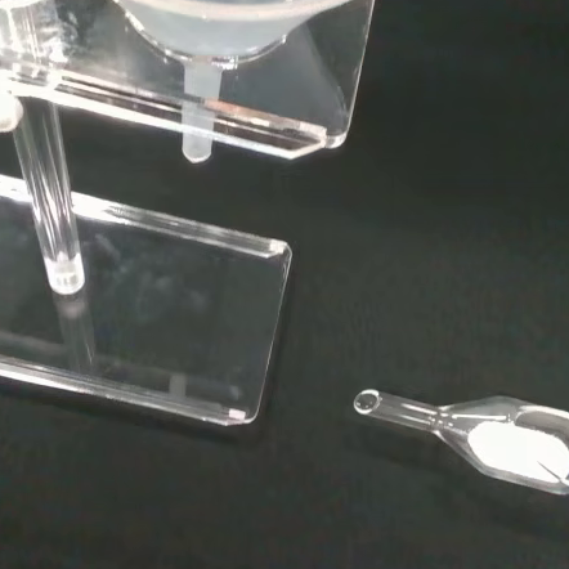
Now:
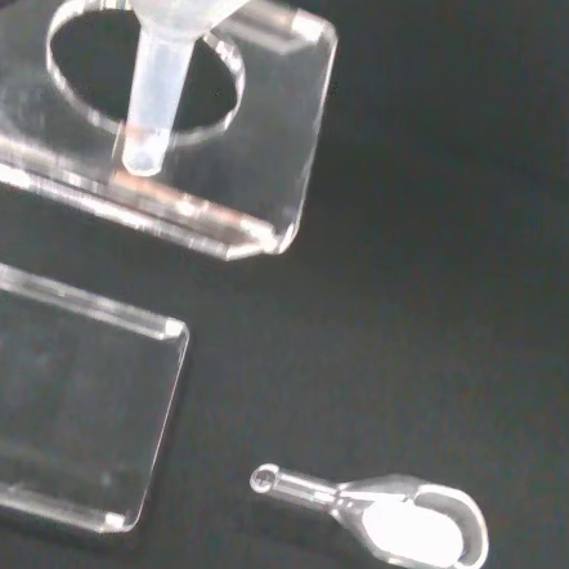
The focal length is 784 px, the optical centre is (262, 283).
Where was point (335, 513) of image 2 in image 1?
[437, 433]
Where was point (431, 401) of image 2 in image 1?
[539, 328]
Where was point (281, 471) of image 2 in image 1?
[382, 395]
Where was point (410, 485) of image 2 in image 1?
[513, 407]
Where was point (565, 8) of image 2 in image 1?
out of view
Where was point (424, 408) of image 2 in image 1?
[531, 336]
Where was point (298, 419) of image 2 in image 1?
[400, 349]
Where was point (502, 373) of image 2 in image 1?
out of view
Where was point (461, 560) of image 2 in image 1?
out of view
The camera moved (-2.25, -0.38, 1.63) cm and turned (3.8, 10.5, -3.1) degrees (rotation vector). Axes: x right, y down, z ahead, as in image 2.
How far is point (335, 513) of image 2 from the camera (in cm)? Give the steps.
In image 1: (437, 433)
Lens distortion: small
Without the rotation = (437, 433) rotated by (-3.8, -10.5, 3.1) degrees = (282, 489)
Disparity in x = 282 − 335 = -53 px
Pixels from centre = 282 − 262 = 20 px
Depth = (focal length × move right − pixels from centre × move ahead) ÷ disparity = (784 × (-2.25) − 20 × 1.63) ÷ (-53) = (-1764 − 32.6) ÷ (-53) = -1796.6 ÷ (-53) = 33.9 cm
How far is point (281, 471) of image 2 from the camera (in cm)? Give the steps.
In image 1: (382, 395)
Lens distortion: small
Without the rotation = (382, 395) rotated by (-3.8, -10.5, 3.1) degrees = (230, 450)
Disparity in x = 230 − 281 = -51 px
Pixels from centre = 230 − 262 = -32 px
Depth = (focal length × move right − pixels from centre × move ahead) ÷ disparity = (784 × (-2.25) − (-32) × 1.63) ÷ (-51) = (-1764 − (-52.16)) ÷ (-51) = -1711.84 ÷ (-51) = 33.6 cm
